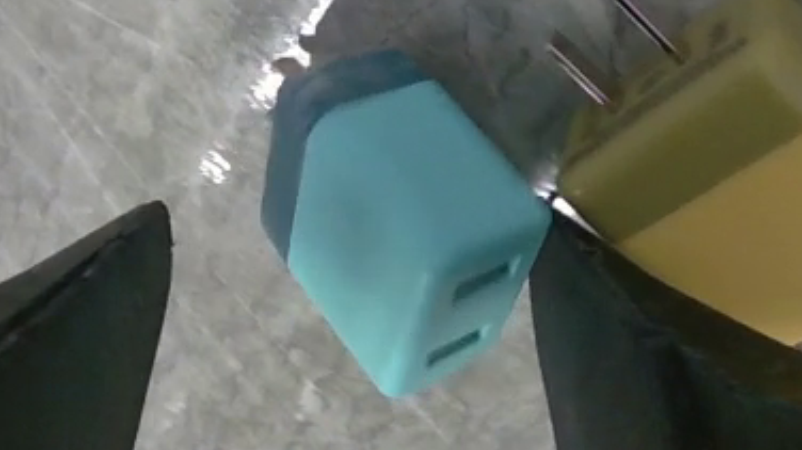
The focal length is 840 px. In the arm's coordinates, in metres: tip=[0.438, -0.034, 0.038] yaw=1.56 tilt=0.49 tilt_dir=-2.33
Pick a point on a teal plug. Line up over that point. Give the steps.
Teal plug: at (404, 222)
Spot straight below the gripper: (345, 228)
Gap right in the picture ≈ 0.019 m
Gap up in the picture ≈ 0.021 m
Picture right, in the arm's axes = (cos(yaw), sin(yaw)) = (cos(1.56), sin(1.56)) = (0.011, 1.000)
Picture up, in the arm's axes = (-sin(yaw), cos(yaw)) = (-1.000, 0.011)
Move = gap right * picture right + gap up * picture up = 0.019 * (0.011, 1.000) + 0.021 * (-1.000, 0.011) = (-0.021, 0.019) m
Goal = tip + move = (0.438, -0.034) + (-0.021, 0.019) = (0.417, -0.015) m
Length of the move = sqrt((-0.021)^2 + 0.019^2) = 0.028 m
Lined up before the move (within 0.02 m)? 0.028 >= 0.02, so no
